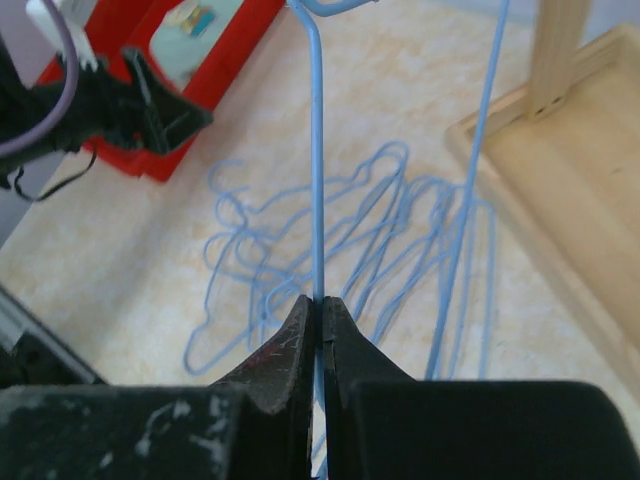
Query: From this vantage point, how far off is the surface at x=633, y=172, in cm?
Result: Approx. 47 cm
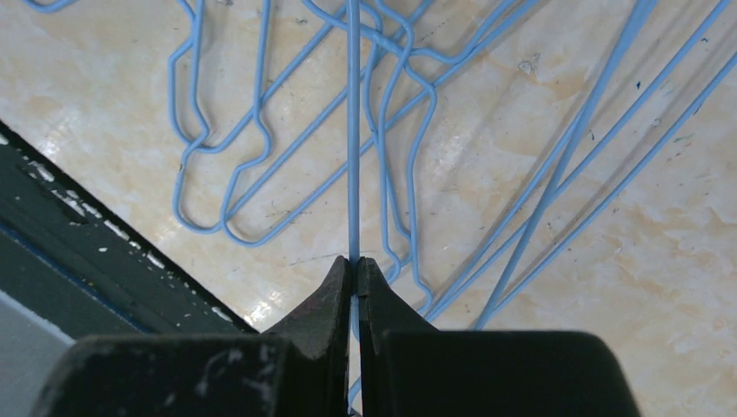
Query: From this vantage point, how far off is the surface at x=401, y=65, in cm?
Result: Approx. 21 cm
